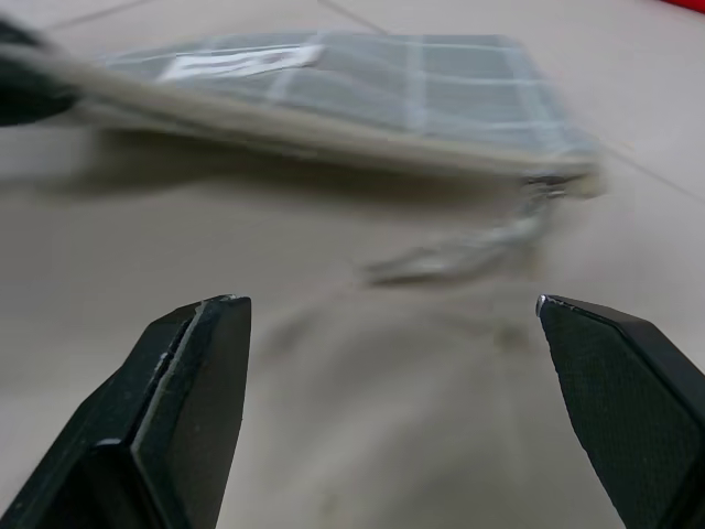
The image puts the surface at (692, 367) at a depth of 2.6 inches.
The camera is separated from the surface at (583, 431) by 3.2 inches.
Between the surface at (620, 154) and the surface at (335, 126), the one more in the foreground is the surface at (335, 126).
The actual distance between the surface at (692, 367) and the surface at (559, 168) is close to 3.0 inches.
The 3D distance between the surface at (583, 431) and the surface at (620, 154) comes to 6.3 inches.
The surface at (435, 128) appears at a camera distance of 5.5 inches.
The surface at (559, 168) appears at a camera distance of 5.0 inches.
